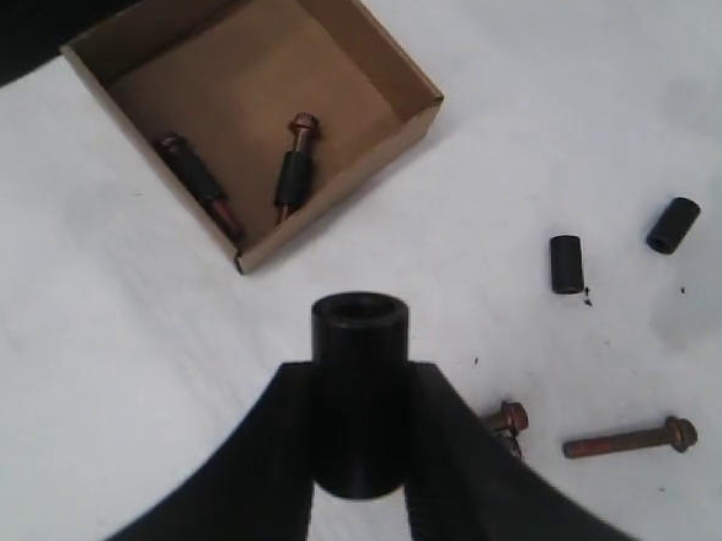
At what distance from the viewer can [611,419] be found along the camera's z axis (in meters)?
0.355

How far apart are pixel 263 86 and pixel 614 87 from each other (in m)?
0.226

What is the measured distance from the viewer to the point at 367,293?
0.119 m

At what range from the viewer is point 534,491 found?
76 mm

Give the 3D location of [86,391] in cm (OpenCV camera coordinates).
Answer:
(-14.6, 6.4, 32.7)

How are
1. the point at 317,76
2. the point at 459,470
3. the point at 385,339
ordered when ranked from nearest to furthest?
the point at 459,470
the point at 385,339
the point at 317,76

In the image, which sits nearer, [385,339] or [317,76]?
[385,339]

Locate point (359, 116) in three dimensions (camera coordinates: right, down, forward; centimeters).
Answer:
(-0.1, -9.6, 37.2)

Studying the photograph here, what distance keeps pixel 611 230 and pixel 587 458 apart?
0.135m

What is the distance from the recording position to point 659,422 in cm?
35.7

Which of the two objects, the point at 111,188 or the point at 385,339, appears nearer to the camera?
the point at 385,339

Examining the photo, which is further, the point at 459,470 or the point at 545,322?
the point at 545,322

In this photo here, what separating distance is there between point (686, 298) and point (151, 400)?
31.6cm

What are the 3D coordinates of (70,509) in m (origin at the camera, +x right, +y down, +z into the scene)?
(-0.148, 0.122, 0.317)

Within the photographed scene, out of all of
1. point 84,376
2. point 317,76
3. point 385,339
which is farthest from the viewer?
point 317,76

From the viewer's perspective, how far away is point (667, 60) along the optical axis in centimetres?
40.4

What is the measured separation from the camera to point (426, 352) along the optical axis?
0.351 m

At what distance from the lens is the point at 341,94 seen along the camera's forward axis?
1.223ft

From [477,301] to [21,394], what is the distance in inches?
10.00

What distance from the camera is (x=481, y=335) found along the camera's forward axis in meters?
0.356

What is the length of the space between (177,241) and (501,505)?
30.3cm

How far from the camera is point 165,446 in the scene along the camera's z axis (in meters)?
0.327
